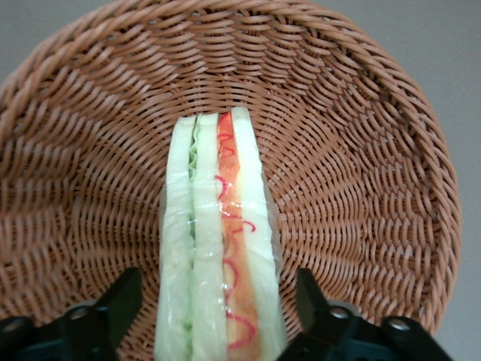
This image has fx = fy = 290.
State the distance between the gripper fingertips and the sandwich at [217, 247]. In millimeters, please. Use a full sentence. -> Measured from the fingertips, the sandwich at [217, 247] is 46 millimeters away.
